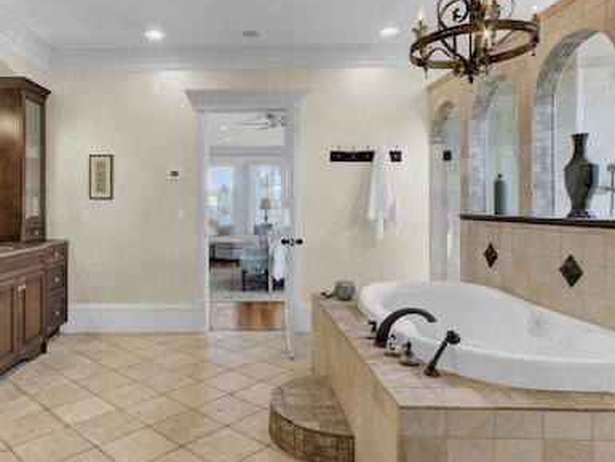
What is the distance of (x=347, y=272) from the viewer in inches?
164

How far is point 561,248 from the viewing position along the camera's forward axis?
8.05 ft

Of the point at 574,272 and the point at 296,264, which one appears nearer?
the point at 574,272

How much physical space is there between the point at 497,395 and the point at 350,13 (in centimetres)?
280

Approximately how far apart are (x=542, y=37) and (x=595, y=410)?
2301 millimetres

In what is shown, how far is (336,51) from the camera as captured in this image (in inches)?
156

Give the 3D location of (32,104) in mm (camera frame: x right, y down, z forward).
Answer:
(-2380, -1090, 3412)

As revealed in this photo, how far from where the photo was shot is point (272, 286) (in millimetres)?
5779

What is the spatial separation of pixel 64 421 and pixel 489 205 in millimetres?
3438

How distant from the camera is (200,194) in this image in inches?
154

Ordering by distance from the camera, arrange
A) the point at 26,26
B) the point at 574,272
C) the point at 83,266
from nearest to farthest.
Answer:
the point at 574,272
the point at 26,26
the point at 83,266

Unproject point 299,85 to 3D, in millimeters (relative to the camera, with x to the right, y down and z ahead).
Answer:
(-98, -1363, 3997)

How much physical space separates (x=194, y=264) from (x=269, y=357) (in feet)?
3.81

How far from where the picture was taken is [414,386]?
1535mm

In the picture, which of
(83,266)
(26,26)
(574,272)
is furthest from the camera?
(83,266)

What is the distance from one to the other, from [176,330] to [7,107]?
7.83 ft

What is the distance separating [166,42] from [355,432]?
3.35 meters

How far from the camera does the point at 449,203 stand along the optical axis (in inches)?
166

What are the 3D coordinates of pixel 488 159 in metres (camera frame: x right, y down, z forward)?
(1.44, -0.60, 3.71)

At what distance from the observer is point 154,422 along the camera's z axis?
2.28 metres

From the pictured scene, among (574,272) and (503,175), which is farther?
(503,175)

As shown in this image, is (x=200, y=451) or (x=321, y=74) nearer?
(x=200, y=451)

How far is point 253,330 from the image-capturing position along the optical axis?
4.08 m
